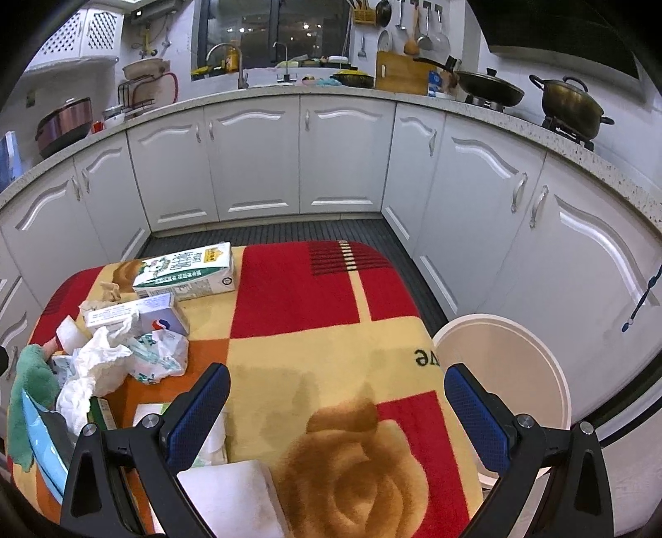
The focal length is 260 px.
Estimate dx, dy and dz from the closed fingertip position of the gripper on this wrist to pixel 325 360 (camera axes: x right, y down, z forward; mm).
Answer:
(-8, 20, 85)

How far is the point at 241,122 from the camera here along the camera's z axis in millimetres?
933

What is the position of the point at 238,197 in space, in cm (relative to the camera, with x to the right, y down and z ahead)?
(-50.1, -50.9, 121.8)

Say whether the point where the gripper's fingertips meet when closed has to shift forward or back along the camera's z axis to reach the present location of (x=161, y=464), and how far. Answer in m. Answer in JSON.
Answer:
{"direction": "back", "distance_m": 0.085}

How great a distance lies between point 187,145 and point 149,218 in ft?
1.655

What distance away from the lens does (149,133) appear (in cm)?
82.1

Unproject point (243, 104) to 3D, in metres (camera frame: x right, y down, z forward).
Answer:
(-0.406, -0.863, 0.871)

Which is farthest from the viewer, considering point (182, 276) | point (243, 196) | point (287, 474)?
point (243, 196)

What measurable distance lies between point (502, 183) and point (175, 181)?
1407 millimetres

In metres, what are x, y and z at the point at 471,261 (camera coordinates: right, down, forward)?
(0.421, -0.099, 0.696)

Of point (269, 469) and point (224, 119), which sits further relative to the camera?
point (224, 119)

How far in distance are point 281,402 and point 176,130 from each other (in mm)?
1316

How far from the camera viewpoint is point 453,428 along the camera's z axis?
0.560 ft

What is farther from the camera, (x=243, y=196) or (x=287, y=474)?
(x=243, y=196)

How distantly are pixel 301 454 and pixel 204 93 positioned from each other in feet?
6.174

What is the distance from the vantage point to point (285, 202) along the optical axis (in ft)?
4.262

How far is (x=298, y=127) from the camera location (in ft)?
3.312

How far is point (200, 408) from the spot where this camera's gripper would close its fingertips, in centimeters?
7.2

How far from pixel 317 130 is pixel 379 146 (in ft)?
1.071

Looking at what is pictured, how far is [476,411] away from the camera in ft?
0.247

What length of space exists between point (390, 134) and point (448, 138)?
0.509 metres

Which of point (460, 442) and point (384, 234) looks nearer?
point (460, 442)

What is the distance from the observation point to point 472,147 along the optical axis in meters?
0.580

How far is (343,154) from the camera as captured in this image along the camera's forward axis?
1.146 m

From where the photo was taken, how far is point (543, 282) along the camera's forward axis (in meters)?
0.423

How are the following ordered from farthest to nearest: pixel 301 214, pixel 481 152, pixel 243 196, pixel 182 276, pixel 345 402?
1. pixel 301 214
2. pixel 243 196
3. pixel 481 152
4. pixel 182 276
5. pixel 345 402

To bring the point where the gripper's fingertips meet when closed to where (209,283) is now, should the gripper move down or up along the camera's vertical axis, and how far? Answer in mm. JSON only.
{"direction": "up", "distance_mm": 47}
